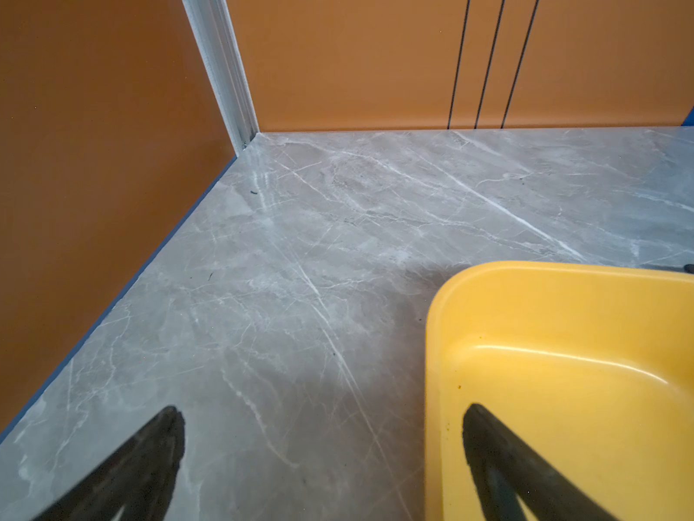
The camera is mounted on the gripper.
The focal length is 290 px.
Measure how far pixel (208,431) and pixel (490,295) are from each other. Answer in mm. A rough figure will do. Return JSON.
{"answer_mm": 191}
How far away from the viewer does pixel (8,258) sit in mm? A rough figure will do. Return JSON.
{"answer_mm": 213}
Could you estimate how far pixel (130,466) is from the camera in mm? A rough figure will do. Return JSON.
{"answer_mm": 67}
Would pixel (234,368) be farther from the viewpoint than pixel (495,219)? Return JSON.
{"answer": false}
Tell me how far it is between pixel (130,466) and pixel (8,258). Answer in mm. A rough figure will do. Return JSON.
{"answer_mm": 269}
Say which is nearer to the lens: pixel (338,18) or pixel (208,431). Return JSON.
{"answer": "pixel (208,431)"}
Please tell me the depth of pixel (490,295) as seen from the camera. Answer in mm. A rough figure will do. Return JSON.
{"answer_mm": 176}
